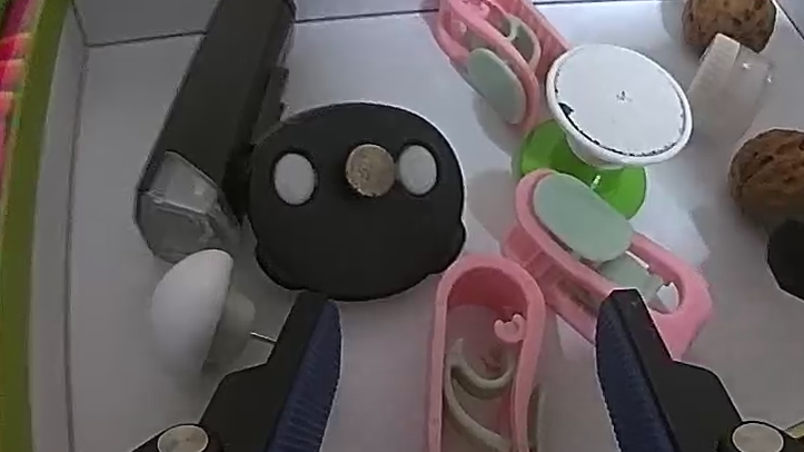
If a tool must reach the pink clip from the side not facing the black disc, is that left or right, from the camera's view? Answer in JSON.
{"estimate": "right"}

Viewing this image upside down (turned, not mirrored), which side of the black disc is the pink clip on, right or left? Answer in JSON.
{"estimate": "left"}

